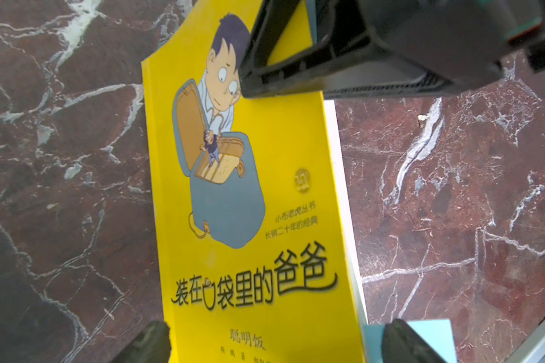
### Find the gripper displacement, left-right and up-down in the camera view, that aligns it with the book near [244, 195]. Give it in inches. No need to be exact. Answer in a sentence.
Centering the claw on the book near [244, 195] means moving it 1 inch to the left and 1 inch up.

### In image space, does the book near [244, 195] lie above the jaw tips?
Yes.

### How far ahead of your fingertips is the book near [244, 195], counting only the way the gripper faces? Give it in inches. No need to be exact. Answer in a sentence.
The forward distance from the fingertips along the gripper's pointing direction to the book near [244, 195] is 2 inches.

